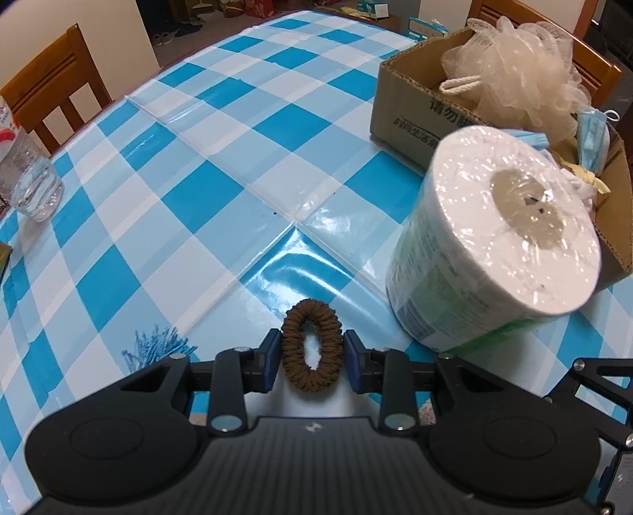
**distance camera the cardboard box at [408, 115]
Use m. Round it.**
about 0.20 meters

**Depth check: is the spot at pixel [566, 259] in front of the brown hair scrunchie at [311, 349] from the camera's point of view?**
yes

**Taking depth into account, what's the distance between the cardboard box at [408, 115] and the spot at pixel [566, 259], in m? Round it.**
about 0.16 meters

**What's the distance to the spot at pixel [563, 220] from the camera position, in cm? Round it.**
about 10 centimeters

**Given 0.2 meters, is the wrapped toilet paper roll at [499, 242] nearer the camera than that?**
yes

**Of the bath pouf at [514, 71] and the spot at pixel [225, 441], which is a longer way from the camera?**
the bath pouf at [514, 71]

